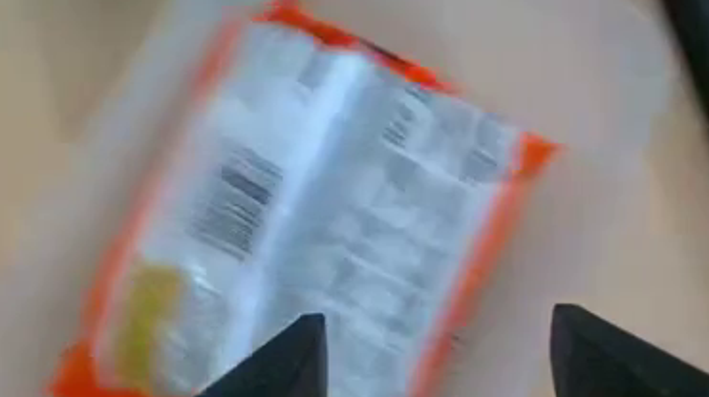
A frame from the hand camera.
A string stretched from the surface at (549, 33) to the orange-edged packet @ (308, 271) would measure 14.4 cm.
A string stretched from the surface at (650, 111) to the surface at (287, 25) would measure 15.2 cm.
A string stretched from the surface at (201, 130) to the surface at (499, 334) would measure 12.5 cm.
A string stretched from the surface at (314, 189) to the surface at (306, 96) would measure 2.8 cm.
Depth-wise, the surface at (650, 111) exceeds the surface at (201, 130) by 7.3 cm.
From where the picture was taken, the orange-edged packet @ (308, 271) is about 17.3 cm away.
